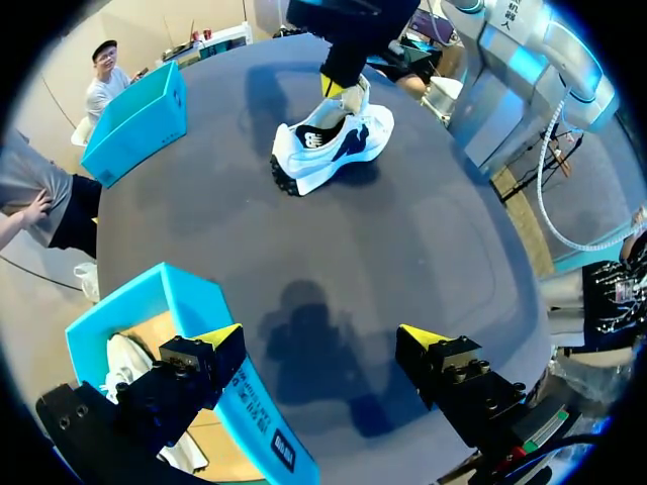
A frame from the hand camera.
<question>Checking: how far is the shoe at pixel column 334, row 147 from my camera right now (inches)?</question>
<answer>It's 12.0 inches away.</answer>
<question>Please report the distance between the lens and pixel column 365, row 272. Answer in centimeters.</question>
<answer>I'd say 32.7 centimeters.</answer>
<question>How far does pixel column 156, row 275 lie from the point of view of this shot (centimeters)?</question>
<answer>It's 17.4 centimeters away.</answer>
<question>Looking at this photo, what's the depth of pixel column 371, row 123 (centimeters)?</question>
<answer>It's 34.4 centimeters away.</answer>
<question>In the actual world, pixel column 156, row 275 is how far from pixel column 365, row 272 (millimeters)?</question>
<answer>My estimate is 286 millimeters.</answer>
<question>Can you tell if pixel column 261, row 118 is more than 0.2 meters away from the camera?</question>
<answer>Yes</answer>
